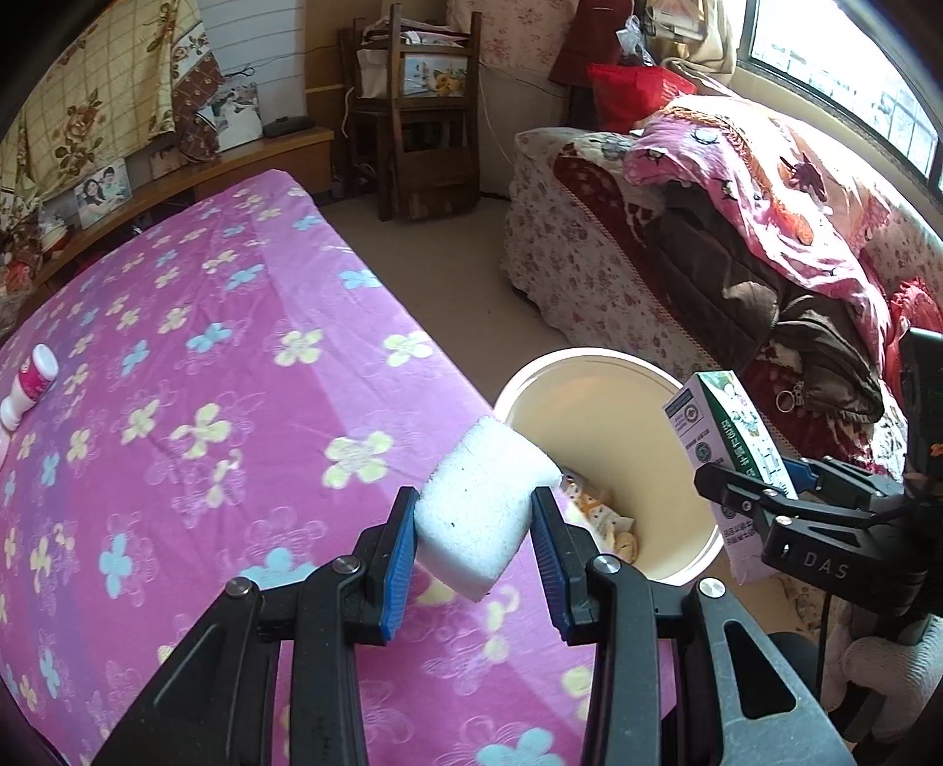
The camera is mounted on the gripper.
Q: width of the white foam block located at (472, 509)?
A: 3.5 cm wide.
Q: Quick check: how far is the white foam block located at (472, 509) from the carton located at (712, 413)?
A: 13.7 cm or so.
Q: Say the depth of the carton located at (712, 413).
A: The depth is 15.7 cm.
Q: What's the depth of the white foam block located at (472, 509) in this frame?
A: Approximately 10.6 cm.
